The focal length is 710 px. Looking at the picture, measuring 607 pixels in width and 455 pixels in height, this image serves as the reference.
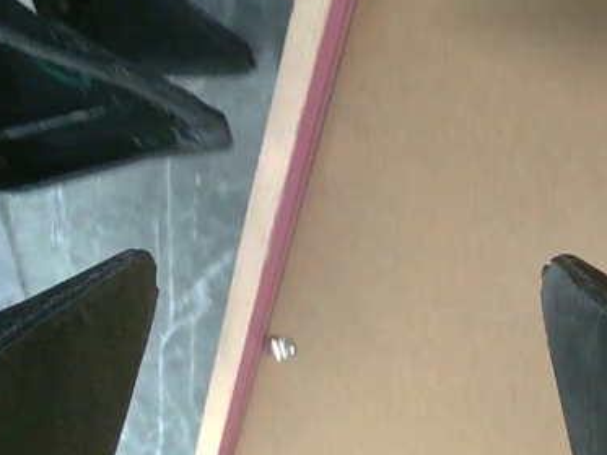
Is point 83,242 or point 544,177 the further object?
point 83,242

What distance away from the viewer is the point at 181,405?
0.415 meters

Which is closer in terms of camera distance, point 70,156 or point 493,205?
point 493,205

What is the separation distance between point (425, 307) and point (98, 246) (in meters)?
0.264

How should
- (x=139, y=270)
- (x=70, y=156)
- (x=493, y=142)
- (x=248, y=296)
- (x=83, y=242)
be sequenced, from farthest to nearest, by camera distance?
(x=83, y=242) → (x=248, y=296) → (x=70, y=156) → (x=493, y=142) → (x=139, y=270)

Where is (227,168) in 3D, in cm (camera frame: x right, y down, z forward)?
(-3.2, -2.6, 30.9)

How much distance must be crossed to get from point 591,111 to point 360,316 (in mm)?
119

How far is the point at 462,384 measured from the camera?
0.743ft

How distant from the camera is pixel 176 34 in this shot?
0.263 metres

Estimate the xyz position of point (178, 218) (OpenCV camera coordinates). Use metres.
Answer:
(-0.060, -0.005, 0.356)

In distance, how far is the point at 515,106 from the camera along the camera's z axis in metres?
0.182

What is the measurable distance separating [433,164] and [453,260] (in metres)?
0.030

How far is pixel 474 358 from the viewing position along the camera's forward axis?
219 millimetres

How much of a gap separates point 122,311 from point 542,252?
0.368 ft

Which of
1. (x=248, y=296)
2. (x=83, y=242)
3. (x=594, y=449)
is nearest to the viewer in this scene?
(x=594, y=449)

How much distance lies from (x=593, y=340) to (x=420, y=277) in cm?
11.4

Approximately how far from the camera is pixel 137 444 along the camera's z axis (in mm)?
486

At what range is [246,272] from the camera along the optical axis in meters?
0.291

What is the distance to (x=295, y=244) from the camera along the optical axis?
271 mm

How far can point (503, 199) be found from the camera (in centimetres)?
19.3

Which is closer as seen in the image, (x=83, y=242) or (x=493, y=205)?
(x=493, y=205)

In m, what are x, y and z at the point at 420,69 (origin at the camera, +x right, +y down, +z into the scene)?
(0.034, -0.046, 0.201)

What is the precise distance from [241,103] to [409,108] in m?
0.098
